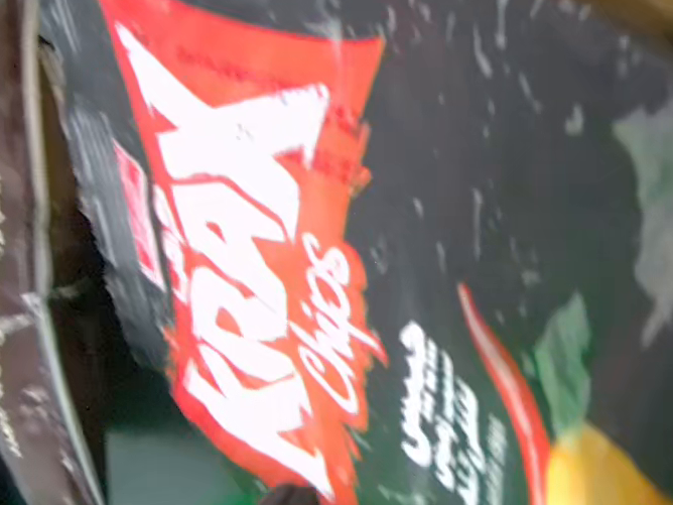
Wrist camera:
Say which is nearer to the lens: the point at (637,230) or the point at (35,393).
The point at (637,230)
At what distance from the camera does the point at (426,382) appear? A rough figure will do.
Approx. 5 inches
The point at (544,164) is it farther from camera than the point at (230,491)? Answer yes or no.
No
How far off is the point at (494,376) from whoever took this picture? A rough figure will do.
Approx. 4 inches
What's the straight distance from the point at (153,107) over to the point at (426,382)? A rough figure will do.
Approx. 3 inches
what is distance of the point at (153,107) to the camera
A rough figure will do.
Approx. 6 inches
